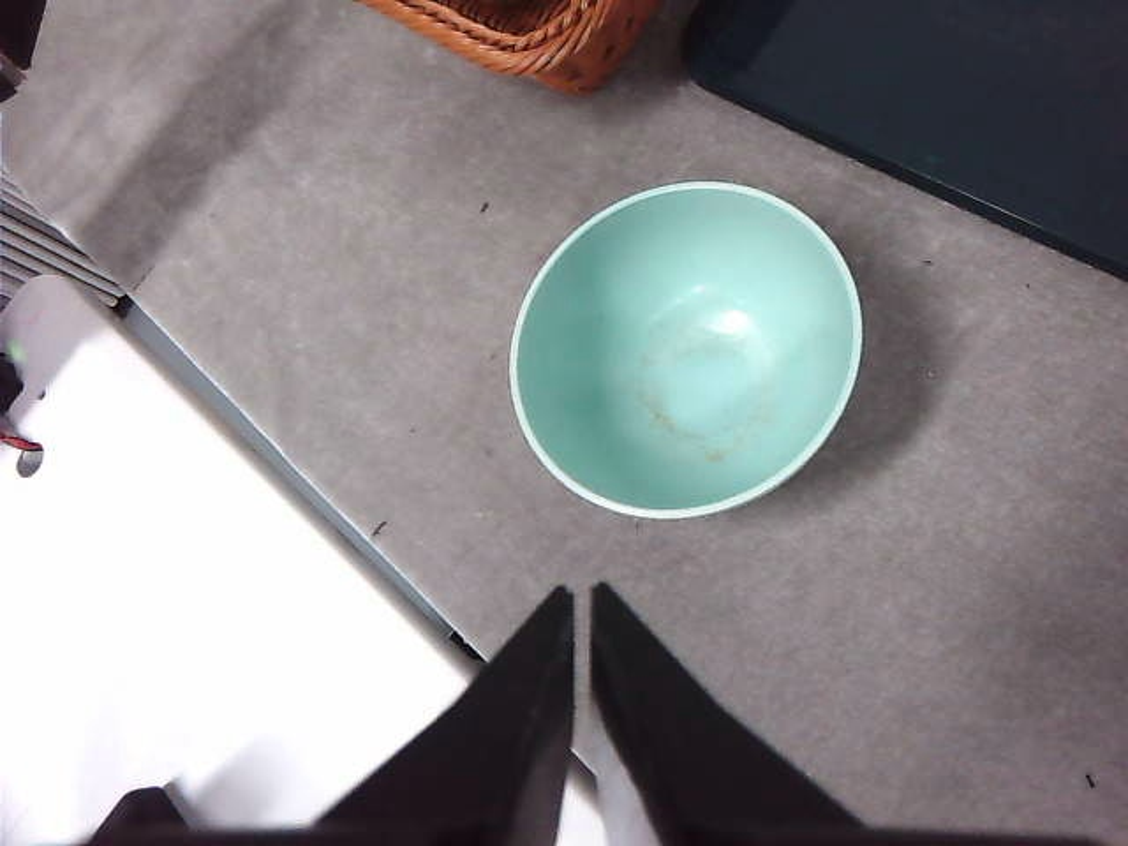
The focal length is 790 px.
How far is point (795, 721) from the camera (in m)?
0.273
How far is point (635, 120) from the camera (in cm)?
36.3
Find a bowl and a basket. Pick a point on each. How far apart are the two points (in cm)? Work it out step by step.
Bowl: pixel (688, 348), depth ≈ 31.8 cm
Basket: pixel (557, 43), depth ≈ 31.0 cm
Offset across the image ≈ 12.9 cm
Depth offset = 31.8 − 31.0 = 0.8 cm
Distance = √(offset across the image² + depth offset²) = √(12.9² + 0.8²) = 12.9 cm
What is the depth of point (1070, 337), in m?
0.277
